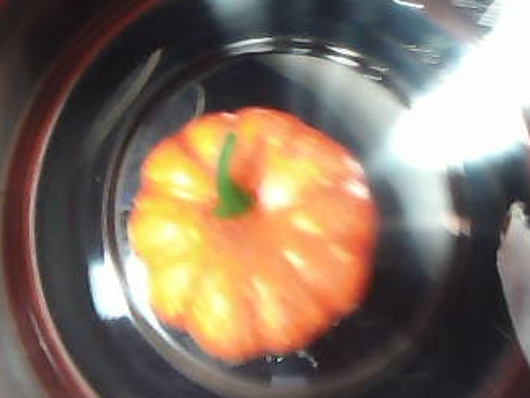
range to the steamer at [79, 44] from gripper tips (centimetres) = 13.8
